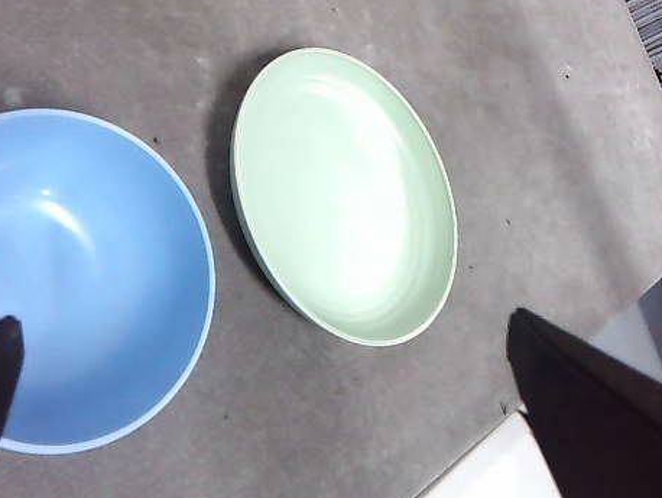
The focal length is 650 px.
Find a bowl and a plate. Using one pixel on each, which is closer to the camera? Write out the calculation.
Bowl: at (44, 278), depth ≈ 30.4 cm
Plate: at (344, 194), depth ≈ 45.2 cm
Depths: 30.4 < 45.2
Closer: bowl
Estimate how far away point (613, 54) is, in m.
0.867
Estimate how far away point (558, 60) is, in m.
0.749
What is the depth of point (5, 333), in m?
0.116
